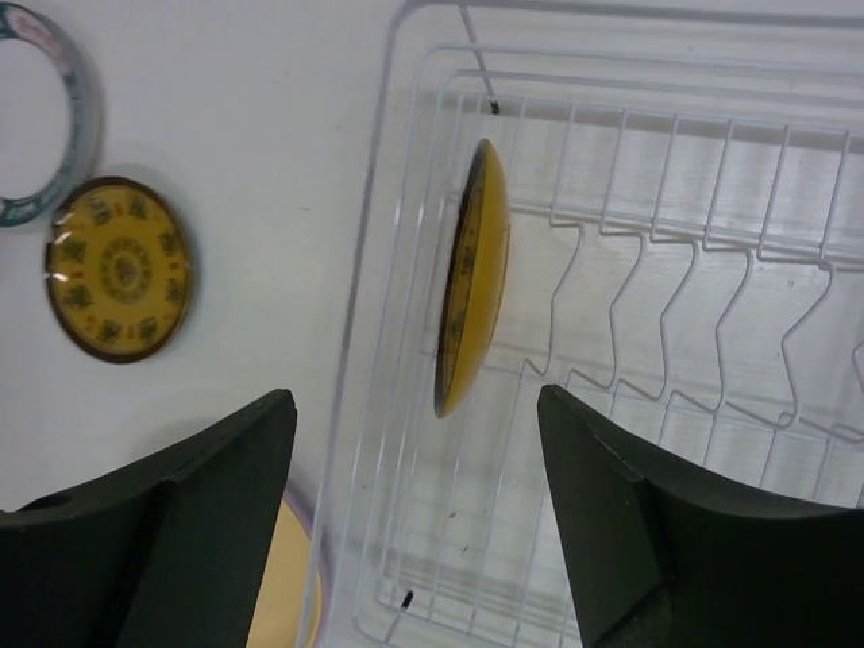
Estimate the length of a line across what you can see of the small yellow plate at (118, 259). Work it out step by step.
Actual size ≈ 14.8 cm
Opposite edges: (119, 178), (119, 362)
Size in the image = 362 − 178 = 184 px
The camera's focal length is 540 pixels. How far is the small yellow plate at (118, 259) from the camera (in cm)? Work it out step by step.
Distance = focal length × actual size ÷ size in the image = 540 × 14.8 ÷ 184 = 43.4 cm
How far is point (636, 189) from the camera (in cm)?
33.8
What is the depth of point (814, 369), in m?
0.320
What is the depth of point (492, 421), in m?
0.376
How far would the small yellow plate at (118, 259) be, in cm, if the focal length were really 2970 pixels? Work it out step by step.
Distance = focal length × actual size ÷ size in the image = 2970 × 14.8 ÷ 184 = 238.9 cm
